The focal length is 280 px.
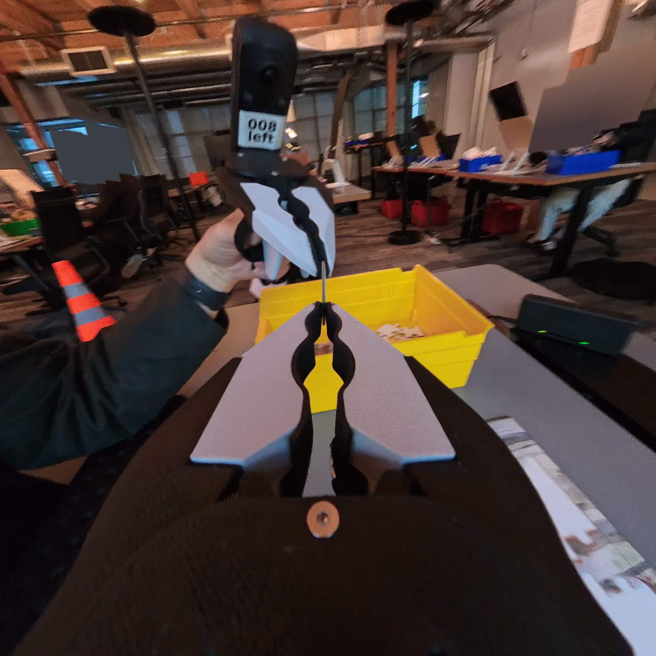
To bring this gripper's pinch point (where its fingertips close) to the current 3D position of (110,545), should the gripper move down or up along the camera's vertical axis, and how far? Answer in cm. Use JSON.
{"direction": "down", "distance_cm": 5.3}

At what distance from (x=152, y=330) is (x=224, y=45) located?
21.202 ft

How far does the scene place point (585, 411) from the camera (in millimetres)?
317

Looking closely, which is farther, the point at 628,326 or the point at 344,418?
the point at 628,326

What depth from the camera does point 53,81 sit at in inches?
181.69

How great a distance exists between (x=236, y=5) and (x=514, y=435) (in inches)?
264.77

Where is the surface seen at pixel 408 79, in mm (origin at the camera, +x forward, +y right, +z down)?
(2479, 725, -2242)

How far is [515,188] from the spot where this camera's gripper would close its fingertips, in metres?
2.42

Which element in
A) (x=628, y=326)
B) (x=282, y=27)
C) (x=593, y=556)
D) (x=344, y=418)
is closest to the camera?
(x=344, y=418)

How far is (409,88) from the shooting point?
8.287 feet

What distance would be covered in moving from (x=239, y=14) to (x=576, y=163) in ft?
17.32

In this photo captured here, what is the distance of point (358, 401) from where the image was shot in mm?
79

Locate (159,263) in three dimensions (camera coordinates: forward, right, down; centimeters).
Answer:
(349.7, -214.2, -81.4)

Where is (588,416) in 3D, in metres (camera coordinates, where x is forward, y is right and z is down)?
(0.312, 0.295, 0.100)

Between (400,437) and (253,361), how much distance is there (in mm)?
53

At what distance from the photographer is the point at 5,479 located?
27.3 cm

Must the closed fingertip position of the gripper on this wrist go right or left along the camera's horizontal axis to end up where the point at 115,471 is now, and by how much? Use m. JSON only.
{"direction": "left", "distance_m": 0.226}

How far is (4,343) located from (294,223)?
333mm

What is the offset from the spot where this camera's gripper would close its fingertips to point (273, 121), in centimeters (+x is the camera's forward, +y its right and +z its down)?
(7.9, -4.4, -16.1)

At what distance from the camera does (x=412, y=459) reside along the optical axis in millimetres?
64

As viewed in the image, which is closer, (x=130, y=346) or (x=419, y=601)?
(x=419, y=601)

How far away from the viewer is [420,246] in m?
3.08

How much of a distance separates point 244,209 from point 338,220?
4754 millimetres

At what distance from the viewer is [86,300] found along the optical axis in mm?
1276

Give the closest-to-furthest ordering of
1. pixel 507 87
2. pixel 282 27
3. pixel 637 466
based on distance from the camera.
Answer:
pixel 282 27
pixel 637 466
pixel 507 87

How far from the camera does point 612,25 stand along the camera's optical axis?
2155 mm

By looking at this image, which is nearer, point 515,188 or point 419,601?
point 419,601
